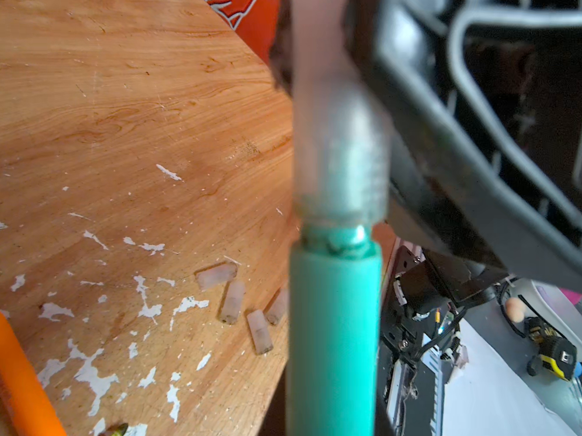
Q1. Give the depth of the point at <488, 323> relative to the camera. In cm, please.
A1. approx. 54.7 cm

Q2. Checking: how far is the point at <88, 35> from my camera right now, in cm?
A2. approx. 38.5 cm

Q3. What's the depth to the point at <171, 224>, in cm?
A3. approx. 30.6 cm

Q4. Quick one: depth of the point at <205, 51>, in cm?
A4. approx. 51.6 cm

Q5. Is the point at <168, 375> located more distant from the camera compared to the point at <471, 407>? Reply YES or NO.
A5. NO

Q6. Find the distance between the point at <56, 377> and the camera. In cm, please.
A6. approx. 20.8 cm

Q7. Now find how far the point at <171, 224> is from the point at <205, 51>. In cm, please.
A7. approx. 35.0 cm

